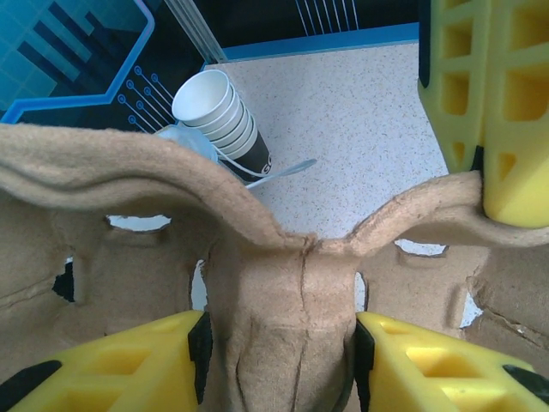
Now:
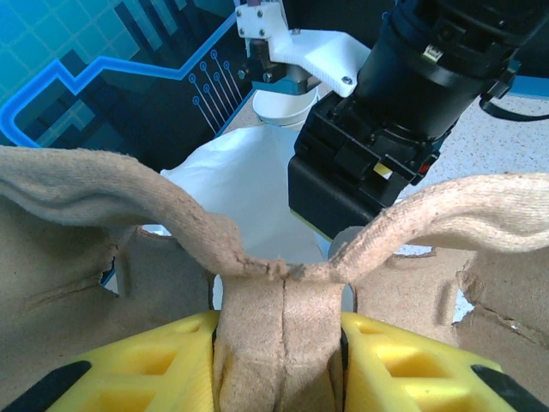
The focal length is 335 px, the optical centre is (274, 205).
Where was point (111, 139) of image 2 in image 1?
hidden
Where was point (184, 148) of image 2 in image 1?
hidden
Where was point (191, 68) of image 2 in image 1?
[118, 89]
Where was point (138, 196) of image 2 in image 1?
moved
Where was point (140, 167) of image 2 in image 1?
moved
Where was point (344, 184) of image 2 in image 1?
hidden
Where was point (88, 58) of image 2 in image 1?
[5, 105]
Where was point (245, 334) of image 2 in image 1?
moved
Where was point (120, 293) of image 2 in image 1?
moved
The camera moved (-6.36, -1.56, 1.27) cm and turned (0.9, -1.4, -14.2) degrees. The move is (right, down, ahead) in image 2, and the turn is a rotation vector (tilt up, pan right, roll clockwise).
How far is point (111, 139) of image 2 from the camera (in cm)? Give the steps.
In image 1: hidden, so can't triangulate
Depth ≈ 54.2 cm
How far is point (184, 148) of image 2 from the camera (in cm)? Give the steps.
In image 1: hidden, so can't triangulate
Depth ≈ 67.8 cm
